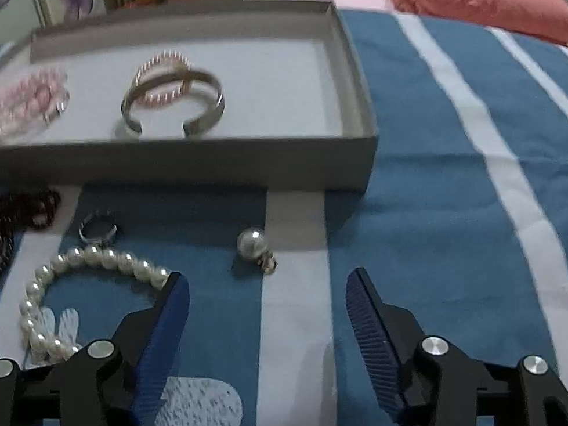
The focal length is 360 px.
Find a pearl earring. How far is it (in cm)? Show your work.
Pixel: (251, 241)
Edges: (245, 230), (265, 274)
Apparent size = √((265 - 245)² + (274 - 230)²) = 48 px
True size ≈ 2.0 cm
Depth = focal length × true size / apparent size = 360 × 2.0 / 48 = 15.0 cm
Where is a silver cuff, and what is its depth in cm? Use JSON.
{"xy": [196, 126], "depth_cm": 20.4}
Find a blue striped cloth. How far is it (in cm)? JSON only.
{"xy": [525, 212], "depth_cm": 16.1}
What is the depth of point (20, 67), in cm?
29.9
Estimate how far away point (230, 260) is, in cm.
15.2
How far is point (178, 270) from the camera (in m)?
0.148
